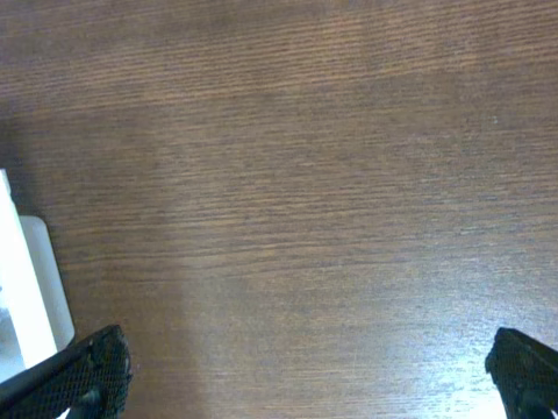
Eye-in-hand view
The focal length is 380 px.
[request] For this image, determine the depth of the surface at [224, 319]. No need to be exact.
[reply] About 0.24m.
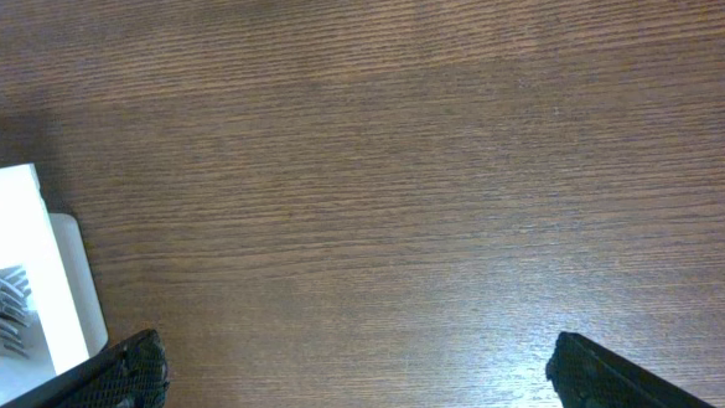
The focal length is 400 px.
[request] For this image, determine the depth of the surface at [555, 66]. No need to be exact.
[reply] About 0.20m.
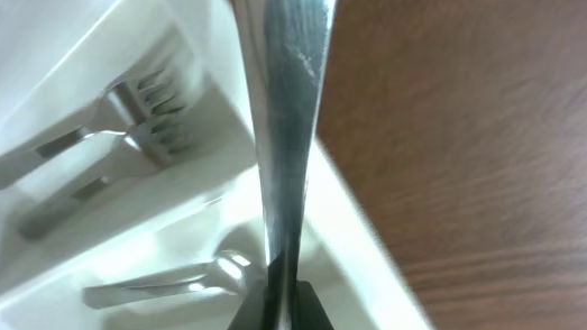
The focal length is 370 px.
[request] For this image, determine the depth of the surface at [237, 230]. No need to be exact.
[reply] About 0.20m.
